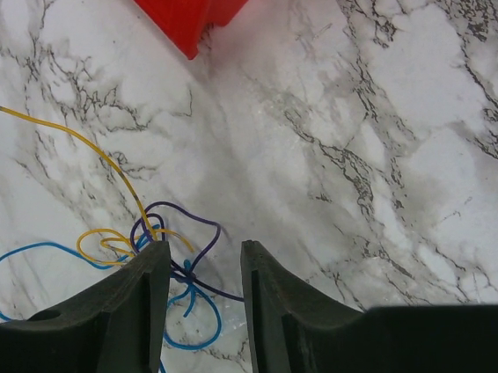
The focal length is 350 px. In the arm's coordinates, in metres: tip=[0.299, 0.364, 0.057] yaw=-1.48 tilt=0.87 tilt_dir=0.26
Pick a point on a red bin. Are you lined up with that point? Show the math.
Red bin: at (182, 11)
Spot straight below the gripper: (222, 236)
Error right in the image ~ -0.006 m
Error up in the image ~ 0.098 m
Image right, in the arm's axes = (cos(yaw), sin(yaw)) = (cos(-1.48), sin(-1.48)) = (0.091, -0.996)
Image up, in the arm's axes = (-sin(yaw), cos(yaw)) = (0.996, 0.091)
Move = error right * image right + error up * image up = -0.006 * (0.091, -0.996) + 0.098 * (0.996, 0.091) = (0.097, 0.015) m
New position = tip + move = (0.299, 0.364) + (0.097, 0.015) = (0.396, 0.379) m
Length of the move = sqrt(0.097**2 + 0.015**2) = 0.098 m
Lined up (within 0.02 m)? 0.098 >= 0.02, so no
